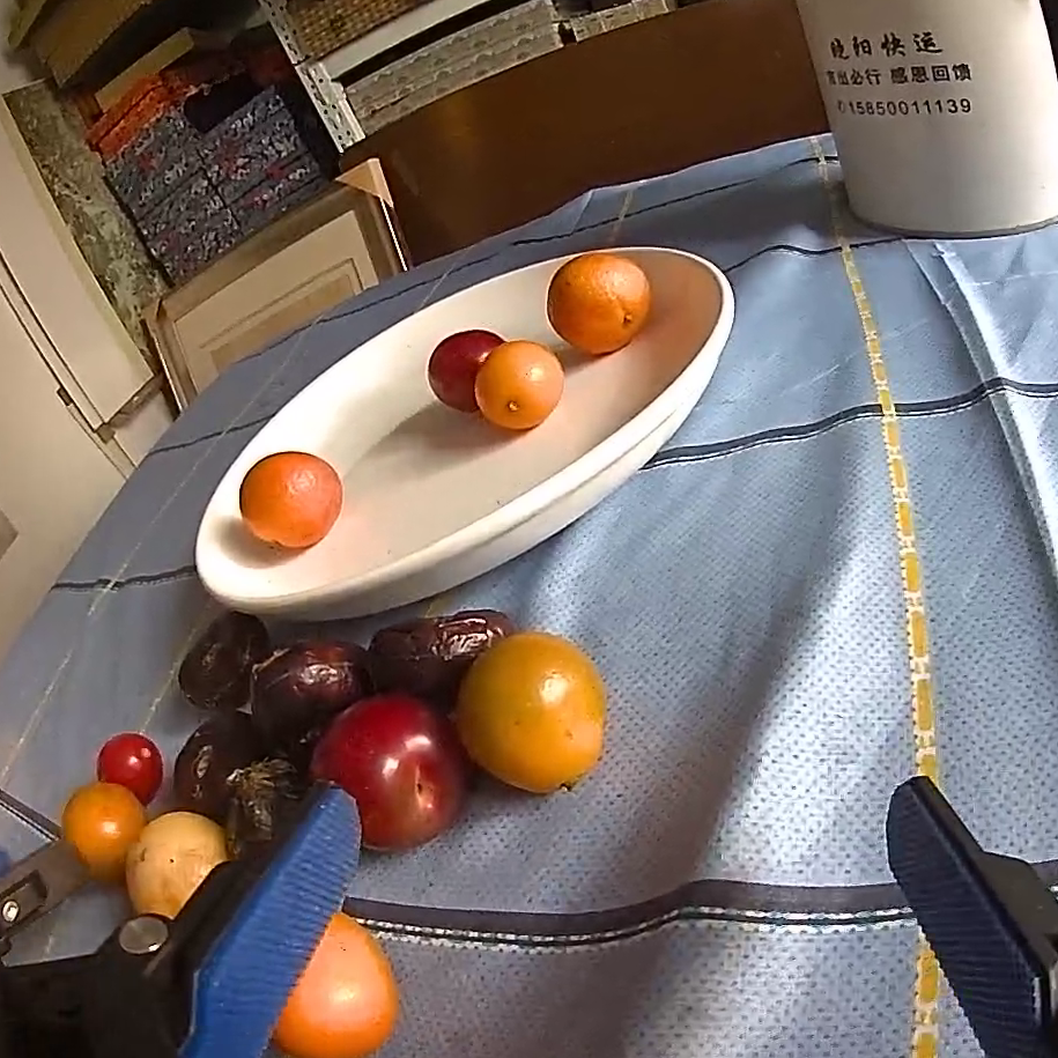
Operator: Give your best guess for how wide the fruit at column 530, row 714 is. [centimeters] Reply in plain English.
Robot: The width across the fruit at column 530, row 714 works out to 3.5 cm.
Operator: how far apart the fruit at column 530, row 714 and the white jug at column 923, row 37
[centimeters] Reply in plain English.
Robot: As the crow flies, the fruit at column 530, row 714 to the white jug at column 923, row 37 is 34.0 cm.
